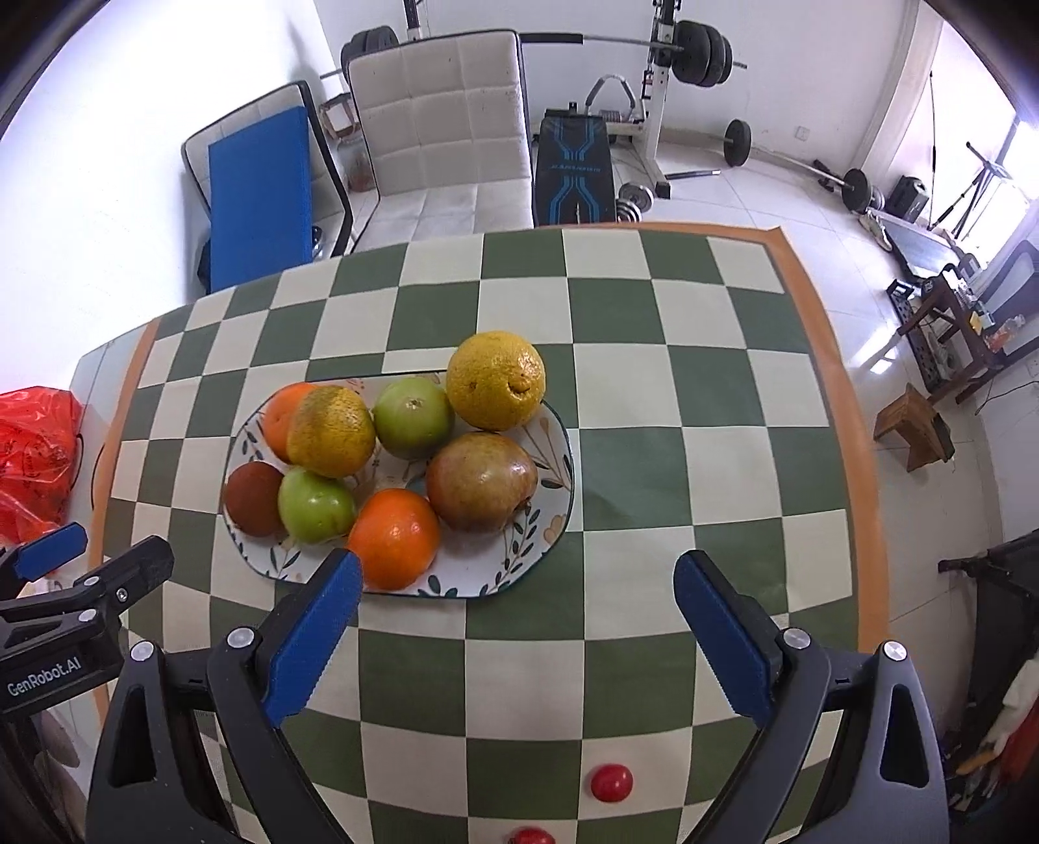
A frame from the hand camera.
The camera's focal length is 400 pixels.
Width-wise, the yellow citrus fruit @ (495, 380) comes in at 0.058m.
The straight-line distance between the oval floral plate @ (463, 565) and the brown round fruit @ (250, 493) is 0.156m.
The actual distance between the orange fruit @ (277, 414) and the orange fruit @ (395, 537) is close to 0.132m.
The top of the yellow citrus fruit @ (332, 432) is 0.089m above the table.
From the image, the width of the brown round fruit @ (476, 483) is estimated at 0.060m.
